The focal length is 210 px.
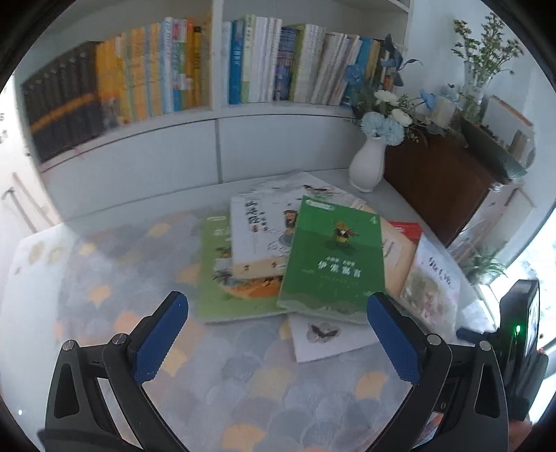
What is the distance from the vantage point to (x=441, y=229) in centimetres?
46.1

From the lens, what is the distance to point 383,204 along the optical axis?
527 millimetres

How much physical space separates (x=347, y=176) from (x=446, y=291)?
42.4 cm

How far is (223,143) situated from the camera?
453 mm

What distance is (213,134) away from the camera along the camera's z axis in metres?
0.43

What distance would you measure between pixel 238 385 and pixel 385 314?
236 millimetres

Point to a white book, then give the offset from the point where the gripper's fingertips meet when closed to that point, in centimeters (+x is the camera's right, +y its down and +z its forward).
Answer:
(256, 236), offset (-3.2, -2.5, 23.5)

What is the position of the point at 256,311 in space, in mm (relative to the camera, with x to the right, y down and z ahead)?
(-27, 114, 289)

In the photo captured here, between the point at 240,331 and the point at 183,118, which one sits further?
the point at 183,118

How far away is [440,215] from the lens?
0.46m

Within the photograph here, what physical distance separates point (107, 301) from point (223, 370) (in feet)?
0.75

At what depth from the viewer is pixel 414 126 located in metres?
0.43

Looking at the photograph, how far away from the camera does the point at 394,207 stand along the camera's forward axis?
0.53 meters

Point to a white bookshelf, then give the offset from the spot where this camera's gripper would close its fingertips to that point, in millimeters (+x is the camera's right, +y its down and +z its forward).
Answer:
[215, 114], offset (-129, -283, 264)

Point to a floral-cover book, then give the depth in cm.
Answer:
[431, 282], 33.3 cm

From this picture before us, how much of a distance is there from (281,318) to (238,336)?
0.07m

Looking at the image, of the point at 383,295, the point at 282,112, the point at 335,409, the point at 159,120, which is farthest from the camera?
the point at 282,112

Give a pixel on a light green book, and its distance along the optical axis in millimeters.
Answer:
[223,295], 303 millimeters

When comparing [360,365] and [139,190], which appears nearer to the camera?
[360,365]

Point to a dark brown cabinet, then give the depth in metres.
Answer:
(440, 180), 0.435 metres

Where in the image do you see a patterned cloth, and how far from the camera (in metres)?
(244, 375), 0.234 metres

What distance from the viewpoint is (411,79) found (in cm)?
38.7

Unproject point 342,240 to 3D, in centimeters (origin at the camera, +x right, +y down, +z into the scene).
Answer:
(11.3, 1.6, 35.4)
